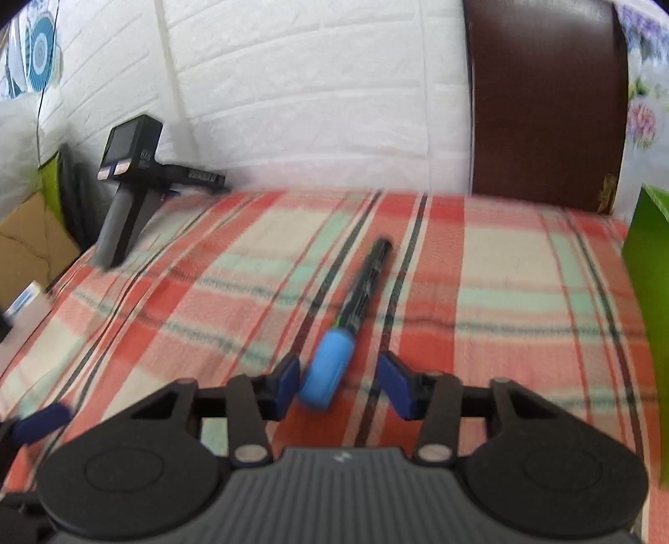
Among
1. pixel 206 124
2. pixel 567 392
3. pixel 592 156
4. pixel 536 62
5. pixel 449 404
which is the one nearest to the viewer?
pixel 449 404

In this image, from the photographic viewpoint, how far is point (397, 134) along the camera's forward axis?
303mm

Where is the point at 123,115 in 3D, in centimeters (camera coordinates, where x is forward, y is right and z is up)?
(36.2, -36.5, 28.9)

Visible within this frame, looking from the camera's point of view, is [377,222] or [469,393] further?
[377,222]

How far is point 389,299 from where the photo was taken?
0.196 metres

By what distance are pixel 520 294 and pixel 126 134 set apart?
41.7 cm

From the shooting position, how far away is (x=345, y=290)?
207mm

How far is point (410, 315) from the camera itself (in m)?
0.183

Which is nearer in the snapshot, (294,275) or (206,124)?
(294,275)

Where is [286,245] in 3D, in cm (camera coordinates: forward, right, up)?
(25.8, -4.7, 3.7)

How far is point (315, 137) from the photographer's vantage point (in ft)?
1.088

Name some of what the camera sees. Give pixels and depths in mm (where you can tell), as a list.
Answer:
- black marker [361, 284]: 188 mm
- plaid tablecloth [514, 268]: 202 mm
- blue cap [328, 372]: 147 mm
- green box [646, 313]

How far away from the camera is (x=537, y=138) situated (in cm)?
23.7

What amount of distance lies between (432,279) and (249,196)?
0.259 metres

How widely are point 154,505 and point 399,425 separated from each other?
116 millimetres

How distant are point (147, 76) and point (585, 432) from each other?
1.804ft

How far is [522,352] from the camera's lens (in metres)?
0.149

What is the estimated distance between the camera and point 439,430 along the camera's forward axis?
65mm
